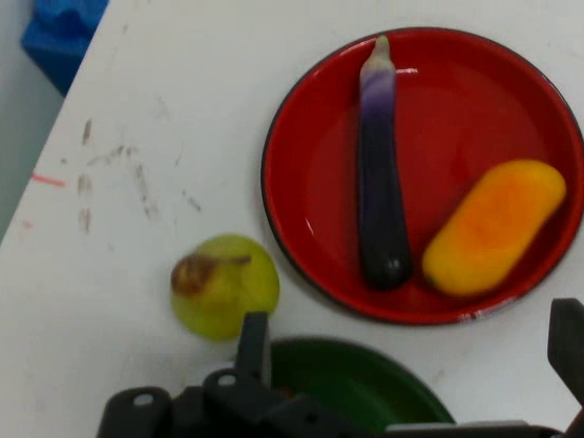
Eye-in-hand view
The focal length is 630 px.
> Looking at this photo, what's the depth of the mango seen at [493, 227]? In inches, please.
17.2 inches
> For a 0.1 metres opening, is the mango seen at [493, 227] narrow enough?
Yes
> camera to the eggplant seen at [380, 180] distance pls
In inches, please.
18.3 inches
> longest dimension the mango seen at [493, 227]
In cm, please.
11.8 centimetres
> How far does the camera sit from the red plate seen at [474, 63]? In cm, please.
51.9 centimetres
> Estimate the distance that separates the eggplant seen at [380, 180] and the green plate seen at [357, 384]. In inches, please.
5.9 inches
